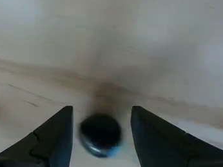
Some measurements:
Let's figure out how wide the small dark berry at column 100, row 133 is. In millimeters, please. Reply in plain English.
The small dark berry at column 100, row 133 is roughly 24 millimeters across.

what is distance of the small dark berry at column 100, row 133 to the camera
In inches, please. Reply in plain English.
In camera coordinates, the small dark berry at column 100, row 133 has a depth of 4.6 inches.

